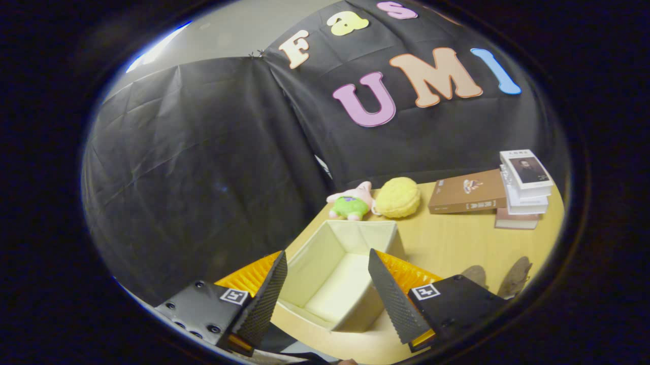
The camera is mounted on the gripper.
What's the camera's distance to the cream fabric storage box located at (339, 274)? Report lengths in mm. That's 402 mm.
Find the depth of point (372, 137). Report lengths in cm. Somewhere near 84.3 cm.
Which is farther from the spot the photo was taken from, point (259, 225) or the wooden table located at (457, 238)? Looks like point (259, 225).
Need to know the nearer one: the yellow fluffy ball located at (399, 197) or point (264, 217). The yellow fluffy ball located at (399, 197) sits closer.
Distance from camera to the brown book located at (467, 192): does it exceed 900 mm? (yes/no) no
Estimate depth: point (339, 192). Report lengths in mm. About 1155 mm from the camera.
